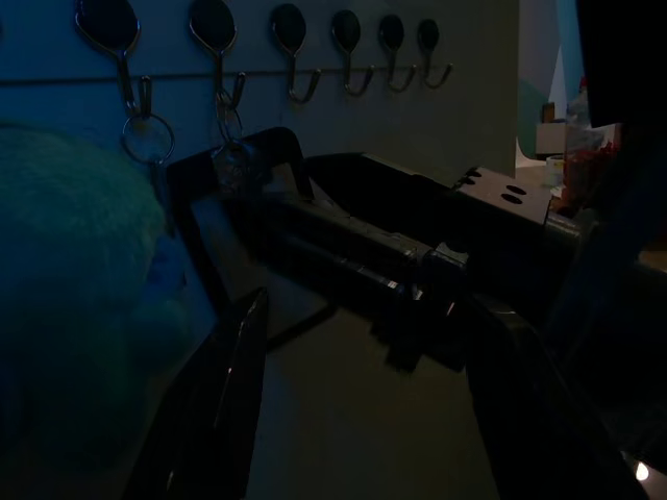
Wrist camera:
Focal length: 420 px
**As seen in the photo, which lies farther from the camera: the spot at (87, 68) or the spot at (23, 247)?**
the spot at (87, 68)

